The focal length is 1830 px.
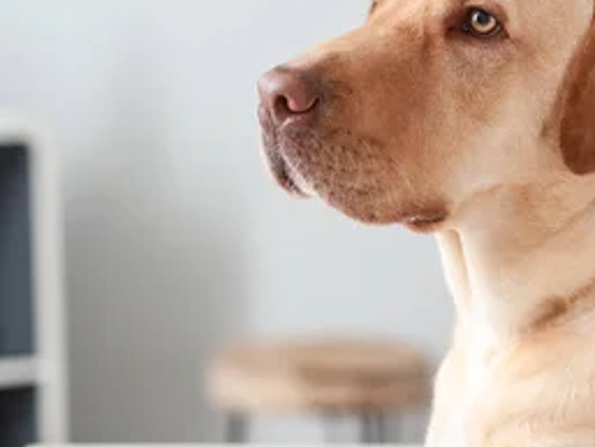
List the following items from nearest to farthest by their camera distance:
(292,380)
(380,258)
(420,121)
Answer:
(420,121) → (292,380) → (380,258)

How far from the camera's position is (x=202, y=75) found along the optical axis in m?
4.29

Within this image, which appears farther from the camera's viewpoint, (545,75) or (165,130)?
(165,130)

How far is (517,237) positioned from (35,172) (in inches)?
104

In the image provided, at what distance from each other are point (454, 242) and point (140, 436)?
3.06 meters

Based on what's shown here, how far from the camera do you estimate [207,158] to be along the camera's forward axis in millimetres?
4312

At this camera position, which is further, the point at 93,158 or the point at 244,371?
the point at 93,158

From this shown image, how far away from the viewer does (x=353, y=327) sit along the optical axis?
4.26 m

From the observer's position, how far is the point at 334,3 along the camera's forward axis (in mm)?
4167

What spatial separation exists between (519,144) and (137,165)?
3058 millimetres

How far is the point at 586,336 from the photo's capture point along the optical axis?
1.37m

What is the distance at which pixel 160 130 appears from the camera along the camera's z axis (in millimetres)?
4334

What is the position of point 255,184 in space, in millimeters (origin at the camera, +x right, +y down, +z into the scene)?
(-97, -91, 4282)

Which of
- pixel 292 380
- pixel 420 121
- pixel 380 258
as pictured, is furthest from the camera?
pixel 380 258

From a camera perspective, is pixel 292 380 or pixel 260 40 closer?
pixel 292 380

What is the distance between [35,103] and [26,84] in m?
0.05

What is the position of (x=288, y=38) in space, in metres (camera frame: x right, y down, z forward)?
(-0.02, -0.42, 4.22)

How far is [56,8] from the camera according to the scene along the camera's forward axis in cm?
436

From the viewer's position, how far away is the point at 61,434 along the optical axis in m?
4.03

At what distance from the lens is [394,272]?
420 cm

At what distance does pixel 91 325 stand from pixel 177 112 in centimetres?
56

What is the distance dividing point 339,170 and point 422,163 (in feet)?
0.21

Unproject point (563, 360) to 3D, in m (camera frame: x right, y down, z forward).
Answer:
(0.20, 0.10, 1.37)
